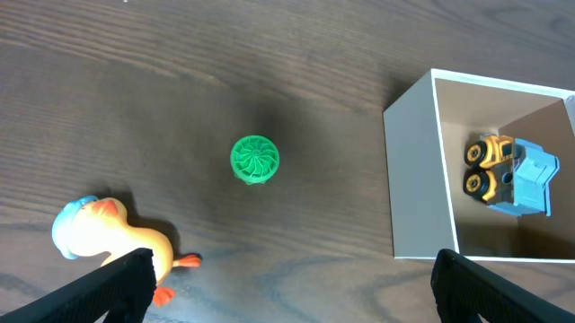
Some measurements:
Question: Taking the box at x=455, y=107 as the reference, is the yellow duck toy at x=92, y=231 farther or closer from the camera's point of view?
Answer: Closer.

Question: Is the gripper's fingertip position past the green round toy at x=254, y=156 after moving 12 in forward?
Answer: Yep.

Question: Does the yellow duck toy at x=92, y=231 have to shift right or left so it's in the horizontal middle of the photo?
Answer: Right.

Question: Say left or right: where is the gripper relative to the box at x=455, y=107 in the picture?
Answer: Left.

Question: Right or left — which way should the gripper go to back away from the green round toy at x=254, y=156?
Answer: Right.

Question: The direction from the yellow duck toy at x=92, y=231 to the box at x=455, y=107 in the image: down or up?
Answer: Up.

